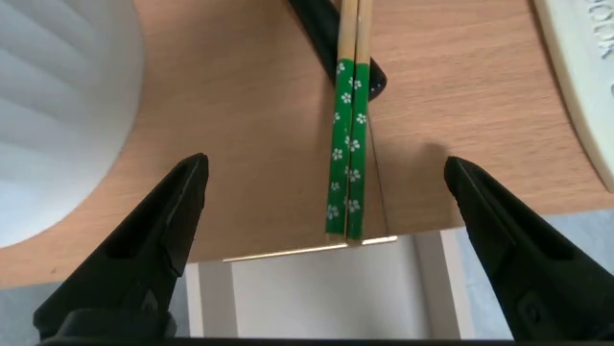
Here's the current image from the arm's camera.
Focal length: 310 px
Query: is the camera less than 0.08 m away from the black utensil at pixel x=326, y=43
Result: No
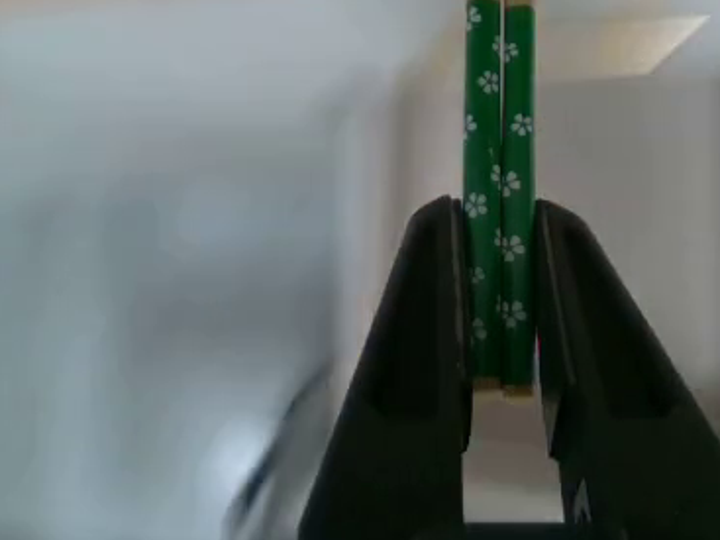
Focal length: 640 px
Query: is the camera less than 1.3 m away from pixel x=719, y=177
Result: Yes
